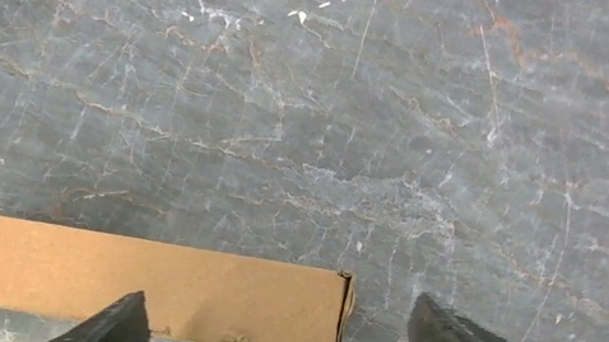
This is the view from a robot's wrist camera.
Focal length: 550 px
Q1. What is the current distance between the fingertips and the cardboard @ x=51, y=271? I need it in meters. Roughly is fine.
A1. 0.08

